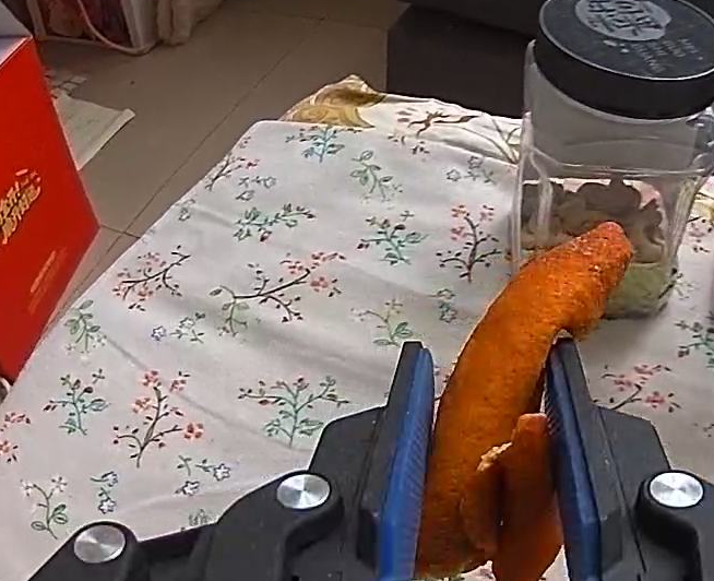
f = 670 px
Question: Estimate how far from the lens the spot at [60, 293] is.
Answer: 77 cm.

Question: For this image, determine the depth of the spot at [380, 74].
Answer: 102 cm.

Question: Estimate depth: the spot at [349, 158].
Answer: 46 cm.

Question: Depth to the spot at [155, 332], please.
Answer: 39 cm.

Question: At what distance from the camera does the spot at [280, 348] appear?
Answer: 37 cm.

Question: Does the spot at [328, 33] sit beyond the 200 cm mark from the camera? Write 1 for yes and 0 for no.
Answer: 0

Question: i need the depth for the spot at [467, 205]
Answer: 42 cm.

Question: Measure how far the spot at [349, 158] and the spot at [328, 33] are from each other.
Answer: 75 cm.

